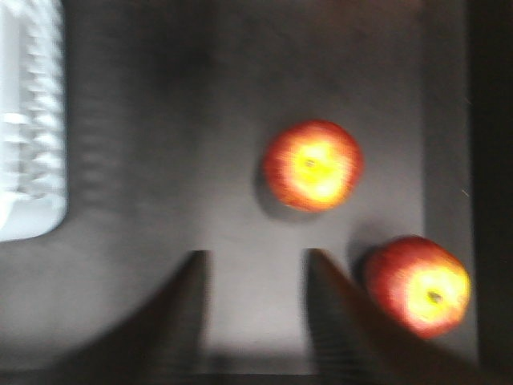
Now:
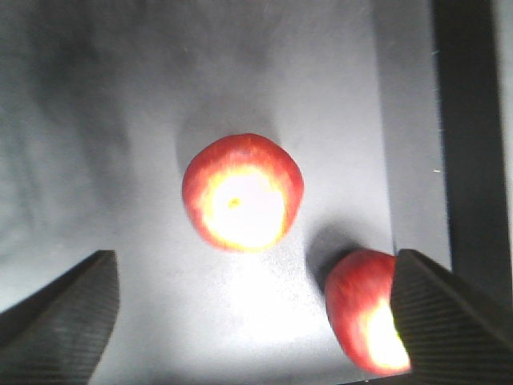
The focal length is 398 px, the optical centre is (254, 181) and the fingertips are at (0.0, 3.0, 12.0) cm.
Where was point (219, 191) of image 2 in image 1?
[302, 151]
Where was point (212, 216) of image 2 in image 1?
[292, 168]
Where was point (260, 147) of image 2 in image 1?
[336, 129]
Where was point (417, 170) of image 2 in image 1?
[449, 188]
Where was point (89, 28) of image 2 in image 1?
[212, 44]
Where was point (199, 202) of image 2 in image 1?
[285, 156]
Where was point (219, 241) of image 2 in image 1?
[291, 189]
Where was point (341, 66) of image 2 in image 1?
[394, 100]
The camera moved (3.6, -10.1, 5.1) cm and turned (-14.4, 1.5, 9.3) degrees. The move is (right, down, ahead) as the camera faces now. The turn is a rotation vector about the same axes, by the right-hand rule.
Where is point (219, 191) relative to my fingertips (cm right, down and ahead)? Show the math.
Same point in image 1: (302, 151)
Lens distortion: small
Corrected for the turn = (302, 151) rotated by (14.4, -1.5, -9.3) degrees = (280, 40)
Disparity in y = 40 - 191 = -151 px
Pixels from centre = 40 - 181 = -141 px
Depth = (focal length × move down - pixels from centre × move ahead) / disparity = (398 × (-10.1) - (-141) × 5.1) / (-151) = (-4019.8 - (-719.1)) / (-151) = -3300.7 / (-151) = 21.9 cm
Right of the camera = (x - centre x) × depth / focal length = (219 - 254) × 21.9 / 398 = -1.9 cm
Down from the camera = (y - centre y) × depth / focal length = (191 - 181) × 21.9 / 398 = 0.6 cm
Offset = (right, down, depth) - fingertips = (-1.9, 0.6, 21.9) - (0.0, 3.0, 12.0) = (-1.9, -2.4, 9.9) cm
Between the fingers? no
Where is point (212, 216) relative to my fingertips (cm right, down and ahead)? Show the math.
Same point in image 1: (292, 168)
Lens distortion: small
Corrected for the turn = (292, 168) rotated by (14.4, -1.5, -9.3) degrees = (272, 60)
Disparity in y = 60 - 216 = -156 px
Pixels from centre = 60 - 181 = -121 px
Depth = (focal length × move down - pixels from centre × move ahead) / disparity = (398 × (-10.1) - (-121) × 5.1) / (-156) = (-4019.8 - (-617.1)) / (-156) = -3402.7 / (-156) = 21.8 cm
Right of the camera = (x - centre x) × depth / focal length = (212 - 254) × 21.8 / 398 = -2.3 cm
Down from the camera = (y - centre y) × depth / focal length = (216 - 181) × 21.8 / 398 = 1.9 cm
Offset = (right, down, depth) - fingertips = (-2.3, 1.9, 21.8) - (0.0, 3.0, 12.0) = (-2.3, -1.1, 9.8) cm
Between the fingers? no
